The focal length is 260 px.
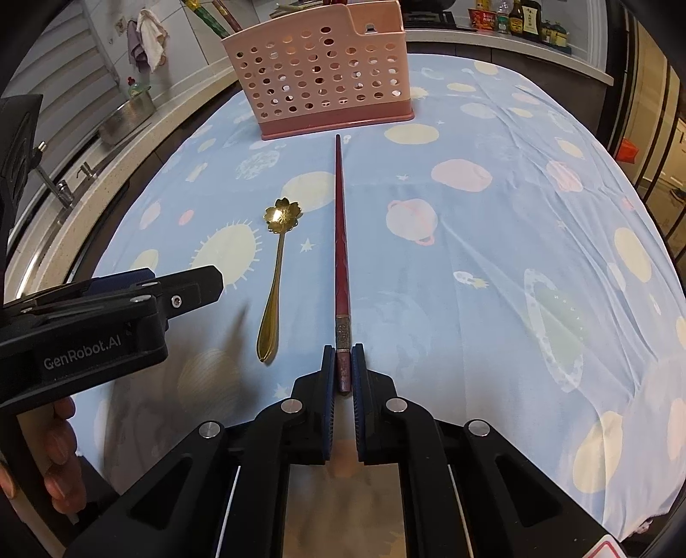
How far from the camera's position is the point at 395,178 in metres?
0.19

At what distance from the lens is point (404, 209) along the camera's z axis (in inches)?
6.76

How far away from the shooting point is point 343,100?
231 millimetres

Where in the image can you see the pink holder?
(322, 73)

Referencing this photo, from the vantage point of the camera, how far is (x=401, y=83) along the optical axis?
0.21 metres

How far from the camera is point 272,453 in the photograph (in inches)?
2.13

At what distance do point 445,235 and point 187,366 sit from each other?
18.4 centimetres

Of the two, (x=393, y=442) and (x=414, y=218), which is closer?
(x=393, y=442)

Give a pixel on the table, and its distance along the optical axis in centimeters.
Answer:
[493,258], 14.0 centimeters

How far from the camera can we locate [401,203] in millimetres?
175

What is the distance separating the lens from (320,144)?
0.788 feet

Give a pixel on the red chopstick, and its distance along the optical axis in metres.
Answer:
(341, 241), 0.161 metres

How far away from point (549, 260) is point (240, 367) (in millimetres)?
197

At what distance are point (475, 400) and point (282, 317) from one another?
0.364 ft

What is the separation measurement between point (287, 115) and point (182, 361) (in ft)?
0.87

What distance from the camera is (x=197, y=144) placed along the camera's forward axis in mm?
340

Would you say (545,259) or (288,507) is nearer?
(288,507)

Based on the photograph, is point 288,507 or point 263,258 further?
point 263,258

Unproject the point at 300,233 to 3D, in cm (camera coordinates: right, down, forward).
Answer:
(-3.0, -3.8, 17.9)

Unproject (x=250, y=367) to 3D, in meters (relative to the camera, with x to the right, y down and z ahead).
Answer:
(-0.052, 0.044, 0.136)
